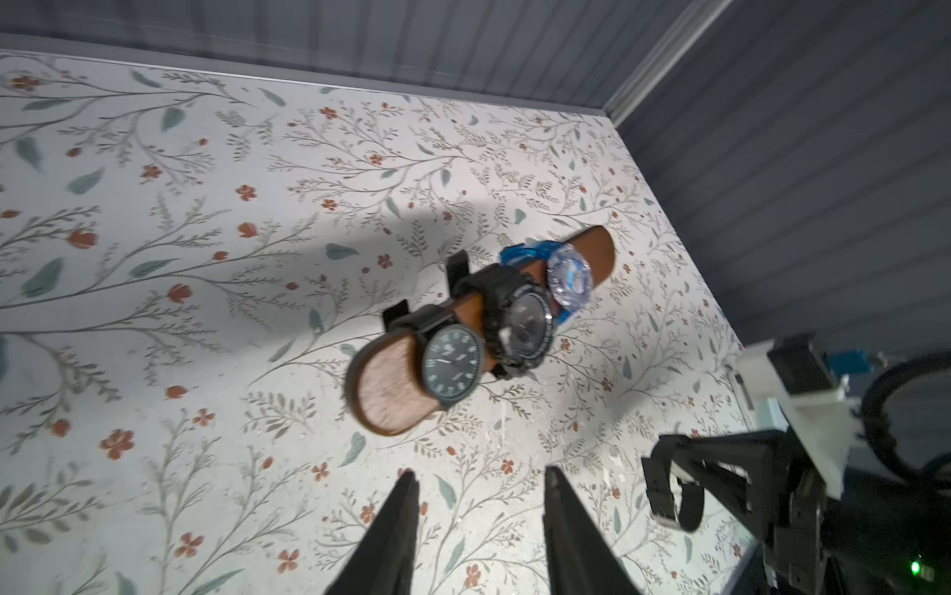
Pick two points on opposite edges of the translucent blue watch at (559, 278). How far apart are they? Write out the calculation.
Physical span ≈ 5.8 cm
Opposite edges: (527, 243), (584, 305)
Apparent span = √((584 − 527)² + (305 − 243)²) = 84 px
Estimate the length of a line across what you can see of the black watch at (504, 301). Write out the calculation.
Physical span ≈ 6.4 cm
Opposite edges: (487, 266), (537, 365)
Apparent span = √((537 − 487)² + (365 − 266)²) = 111 px
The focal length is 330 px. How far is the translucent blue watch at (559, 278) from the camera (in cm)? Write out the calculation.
Distance from the camera = focal length × physical span / apparent span = 330 × 5.8 / 84 = 22.8 cm
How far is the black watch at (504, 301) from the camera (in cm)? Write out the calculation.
Distance from the camera = focal length × physical span / apparent span = 330 × 6.4 / 111 = 19.0 cm
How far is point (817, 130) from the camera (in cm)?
53.5
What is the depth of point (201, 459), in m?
0.235
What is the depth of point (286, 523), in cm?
24.2
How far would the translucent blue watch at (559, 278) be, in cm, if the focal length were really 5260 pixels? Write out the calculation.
Distance from the camera = focal length × physical span / apparent span = 5260 × 5.8 / 84 = 363.2 cm
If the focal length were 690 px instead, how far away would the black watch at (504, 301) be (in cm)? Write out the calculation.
Distance from the camera = focal length × physical span / apparent span = 690 × 6.4 / 111 = 39.8 cm
